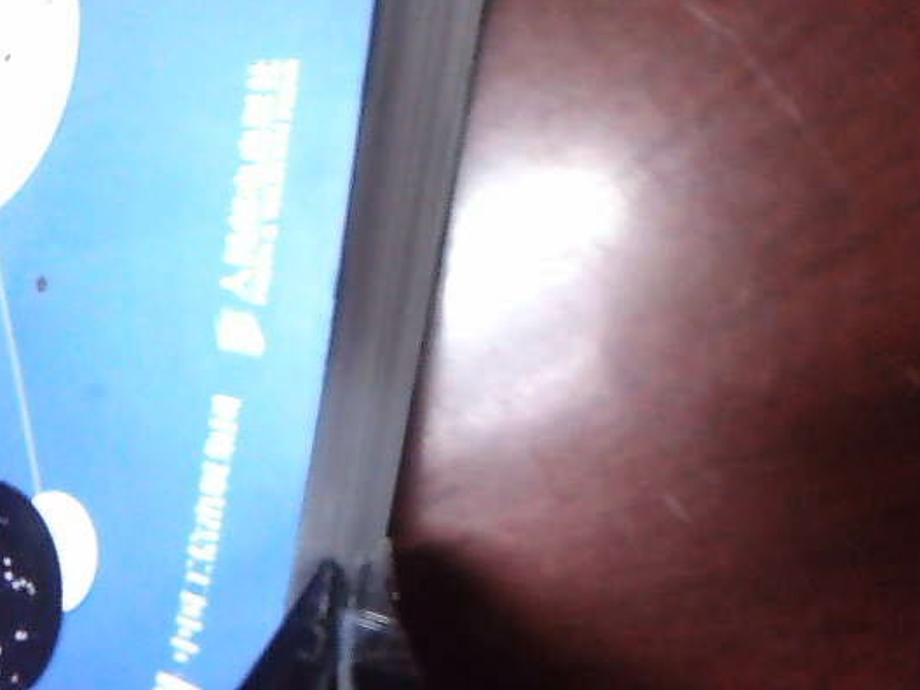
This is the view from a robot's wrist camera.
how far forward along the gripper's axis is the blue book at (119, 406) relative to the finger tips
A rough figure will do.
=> 1 inch
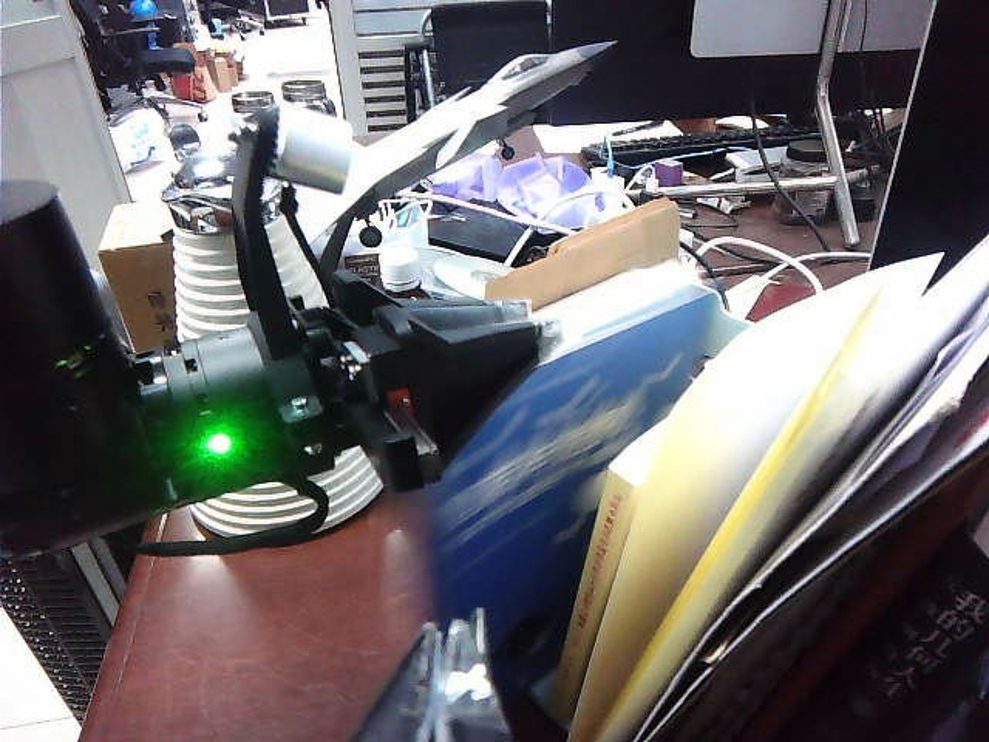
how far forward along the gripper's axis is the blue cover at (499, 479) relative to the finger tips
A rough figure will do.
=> 8 inches
